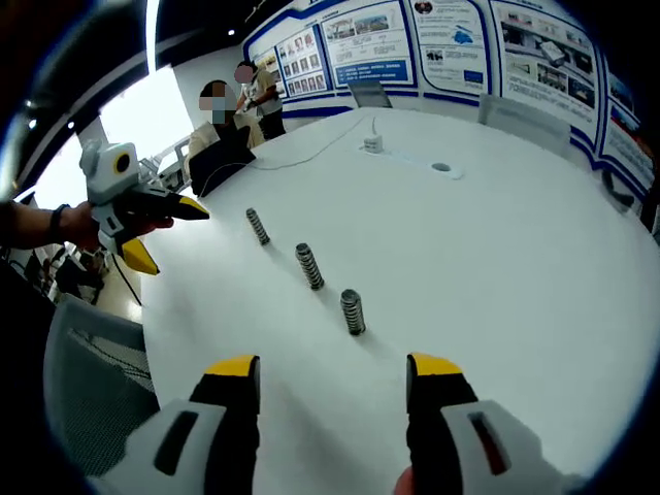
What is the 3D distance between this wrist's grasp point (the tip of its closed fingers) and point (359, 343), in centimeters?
6.0

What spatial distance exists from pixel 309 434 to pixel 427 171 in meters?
0.431

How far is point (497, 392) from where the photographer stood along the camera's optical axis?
0.115 meters

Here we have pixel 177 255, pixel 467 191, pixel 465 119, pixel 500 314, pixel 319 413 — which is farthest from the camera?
pixel 465 119

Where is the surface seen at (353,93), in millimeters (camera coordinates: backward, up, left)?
(-1449, 1366, -159)

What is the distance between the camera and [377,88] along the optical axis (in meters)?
1.582

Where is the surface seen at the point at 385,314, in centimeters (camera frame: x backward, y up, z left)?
(-19.5, -5.5, -4.8)

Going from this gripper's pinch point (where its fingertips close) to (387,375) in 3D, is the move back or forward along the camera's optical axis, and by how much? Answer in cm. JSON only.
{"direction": "forward", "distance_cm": 2.9}

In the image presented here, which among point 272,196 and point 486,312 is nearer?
point 486,312

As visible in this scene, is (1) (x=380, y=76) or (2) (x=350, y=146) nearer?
(2) (x=350, y=146)

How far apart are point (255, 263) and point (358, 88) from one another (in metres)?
1.925

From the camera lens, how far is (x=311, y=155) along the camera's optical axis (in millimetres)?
520

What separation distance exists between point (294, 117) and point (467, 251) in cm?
389.8

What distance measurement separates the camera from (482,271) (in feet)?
0.656

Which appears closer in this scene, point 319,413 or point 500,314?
point 319,413

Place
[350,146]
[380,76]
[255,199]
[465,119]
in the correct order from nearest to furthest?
[255,199] → [350,146] → [465,119] → [380,76]

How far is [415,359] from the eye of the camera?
91mm

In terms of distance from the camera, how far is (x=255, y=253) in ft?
0.954

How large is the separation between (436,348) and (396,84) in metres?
2.444

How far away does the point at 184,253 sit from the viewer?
336 mm

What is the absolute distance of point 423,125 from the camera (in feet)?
1.986

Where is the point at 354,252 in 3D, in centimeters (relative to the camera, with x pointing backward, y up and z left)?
(-25.7, 0.4, -2.4)

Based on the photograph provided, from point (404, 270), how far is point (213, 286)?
0.800 feet

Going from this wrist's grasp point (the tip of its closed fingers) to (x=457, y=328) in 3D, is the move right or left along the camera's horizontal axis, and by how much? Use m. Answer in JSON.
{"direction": "right", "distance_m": 0.108}

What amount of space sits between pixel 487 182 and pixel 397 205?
205 millimetres

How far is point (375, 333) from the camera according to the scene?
0.183m

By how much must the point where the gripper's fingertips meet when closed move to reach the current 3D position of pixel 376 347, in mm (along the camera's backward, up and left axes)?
(-49, -18, -33)
